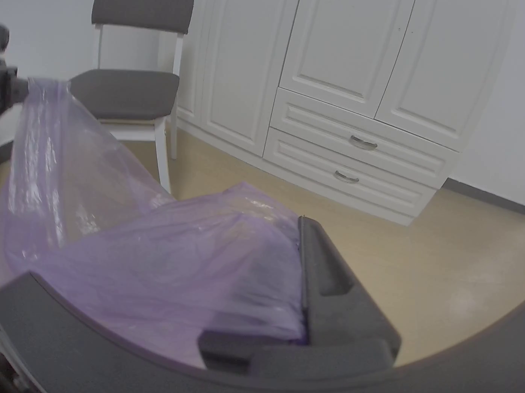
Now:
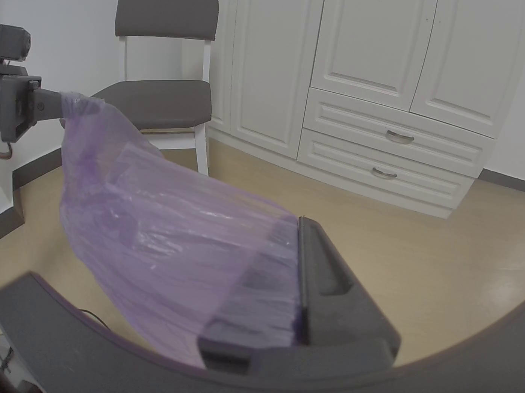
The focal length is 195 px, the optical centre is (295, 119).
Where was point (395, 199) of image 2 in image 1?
[357, 203]
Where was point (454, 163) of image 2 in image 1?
[417, 172]
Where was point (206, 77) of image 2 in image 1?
[176, 70]
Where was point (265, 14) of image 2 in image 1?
[240, 11]
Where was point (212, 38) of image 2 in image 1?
[185, 32]
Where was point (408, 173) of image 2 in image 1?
[370, 179]
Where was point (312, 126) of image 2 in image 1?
[278, 125]
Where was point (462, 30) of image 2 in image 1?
[434, 43]
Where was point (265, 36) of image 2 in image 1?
[239, 33]
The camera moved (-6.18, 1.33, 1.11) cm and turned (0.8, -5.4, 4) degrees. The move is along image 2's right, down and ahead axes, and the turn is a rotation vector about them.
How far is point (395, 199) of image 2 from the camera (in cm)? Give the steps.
In image 1: (357, 203)
Lens distortion: too large to triangulate
Estimated depth: about 79.5 cm
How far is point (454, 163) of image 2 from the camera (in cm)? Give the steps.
In image 1: (417, 172)
Lens distortion: too large to triangulate
Estimated depth: about 63.4 cm
